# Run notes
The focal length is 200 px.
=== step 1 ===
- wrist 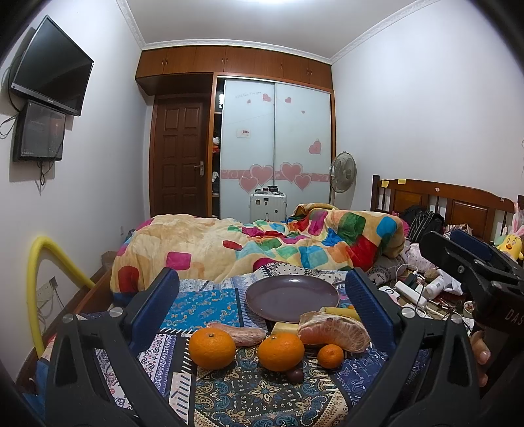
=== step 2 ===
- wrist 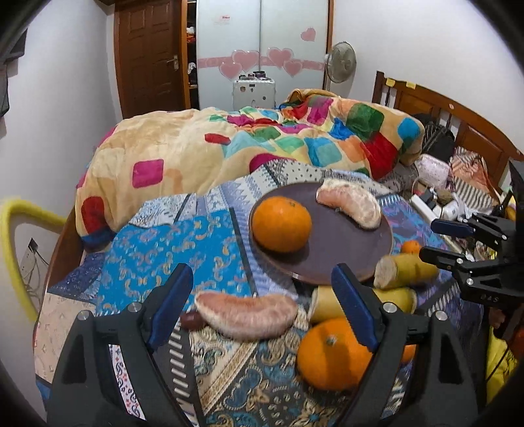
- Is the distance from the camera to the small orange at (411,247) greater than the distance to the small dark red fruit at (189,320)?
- yep
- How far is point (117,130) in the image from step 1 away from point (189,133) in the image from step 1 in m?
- Somewhere around 1.12 metres.
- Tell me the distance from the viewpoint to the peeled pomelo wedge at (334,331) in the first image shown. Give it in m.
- Roughly 0.24 metres.
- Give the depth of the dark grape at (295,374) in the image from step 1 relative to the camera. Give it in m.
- About 0.19 metres from the camera.
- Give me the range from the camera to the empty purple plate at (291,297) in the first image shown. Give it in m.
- 0.40 metres, roughly.
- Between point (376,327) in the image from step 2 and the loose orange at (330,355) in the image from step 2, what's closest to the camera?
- Point (376,327) in the image from step 2 sits closer.
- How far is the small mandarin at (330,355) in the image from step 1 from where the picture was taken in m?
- Close to 0.21 metres.
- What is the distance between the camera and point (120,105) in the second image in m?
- It's about 1.79 metres away.
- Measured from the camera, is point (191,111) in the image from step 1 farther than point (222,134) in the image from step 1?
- yep
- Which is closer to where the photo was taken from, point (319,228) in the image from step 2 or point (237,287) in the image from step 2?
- point (237,287) in the image from step 2
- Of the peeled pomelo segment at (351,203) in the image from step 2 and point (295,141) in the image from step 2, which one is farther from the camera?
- Point (295,141) in the image from step 2 is the more distant one.
